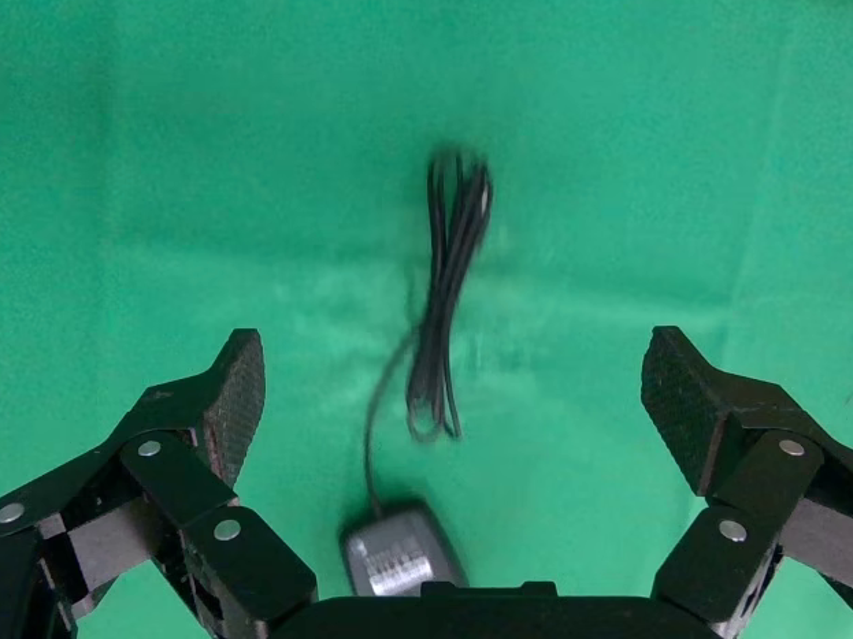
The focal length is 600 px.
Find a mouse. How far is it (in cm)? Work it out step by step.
Position in the image: (401, 553)
Edge pixels: (348, 571), (446, 543)
Size in pixels = √((446 - 348)² + (571 - 543)²) = 102 px
Actual size ≈ 5.0 cm
Depth = focal length × actual size / size in pixels = 600 × 5.0 / 102 = 29.4 cm
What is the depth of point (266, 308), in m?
0.281
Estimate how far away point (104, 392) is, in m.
0.274
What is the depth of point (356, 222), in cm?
28.2
